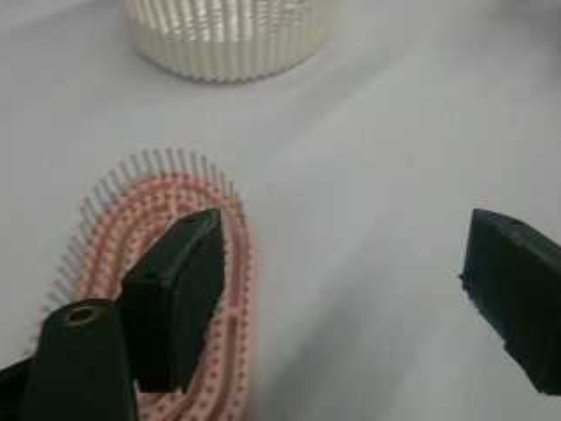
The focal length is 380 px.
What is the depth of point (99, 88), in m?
0.23
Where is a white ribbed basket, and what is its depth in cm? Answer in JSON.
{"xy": [214, 39], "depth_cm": 20.8}
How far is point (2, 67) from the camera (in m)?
0.23
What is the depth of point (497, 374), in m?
0.16
